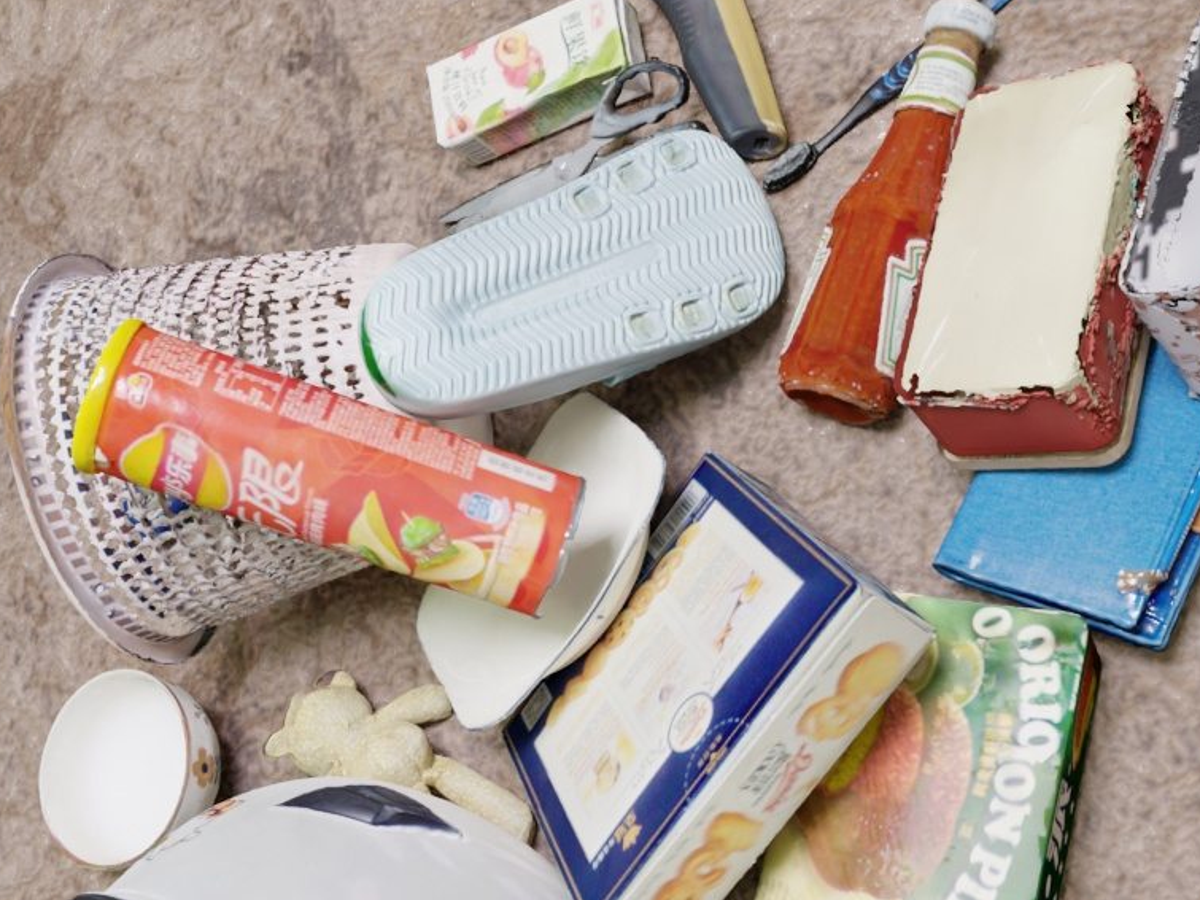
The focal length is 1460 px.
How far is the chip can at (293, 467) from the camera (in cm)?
64.8
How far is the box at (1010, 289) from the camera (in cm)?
63.1
